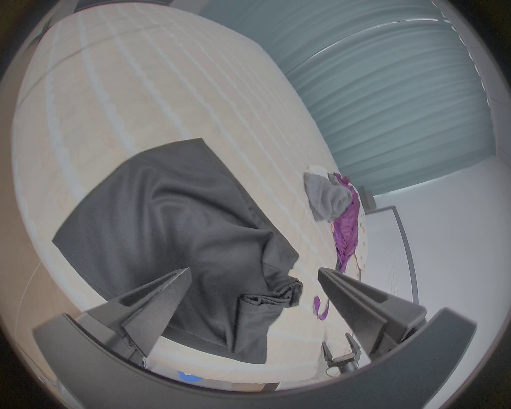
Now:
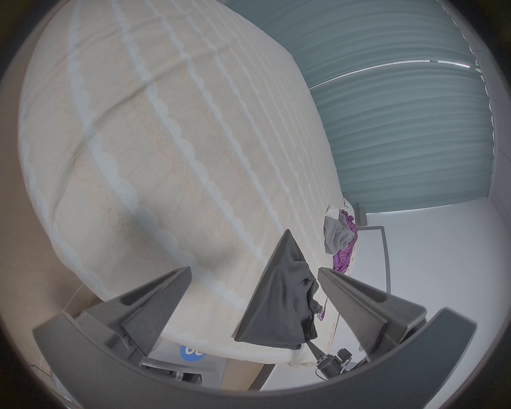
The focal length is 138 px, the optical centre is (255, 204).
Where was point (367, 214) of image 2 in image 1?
[375, 196]
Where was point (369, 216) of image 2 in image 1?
[377, 199]
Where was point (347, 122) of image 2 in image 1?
[333, 99]
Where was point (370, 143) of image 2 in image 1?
[362, 116]
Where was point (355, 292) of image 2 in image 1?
on the gripper
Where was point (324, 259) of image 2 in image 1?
[313, 227]
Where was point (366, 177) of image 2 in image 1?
[366, 154]
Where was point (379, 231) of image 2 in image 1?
[391, 211]
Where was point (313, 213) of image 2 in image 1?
[274, 155]
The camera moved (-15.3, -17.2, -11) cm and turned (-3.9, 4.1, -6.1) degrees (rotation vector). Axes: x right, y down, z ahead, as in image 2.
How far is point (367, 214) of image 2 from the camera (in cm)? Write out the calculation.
Match in image 1: (375, 196)
Lens distortion: too large to triangulate
Estimated depth ≈ 157.7 cm
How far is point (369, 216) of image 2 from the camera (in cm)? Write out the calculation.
Match in image 1: (377, 199)
Lens distortion: too large to triangulate
Estimated depth ≈ 153.6 cm
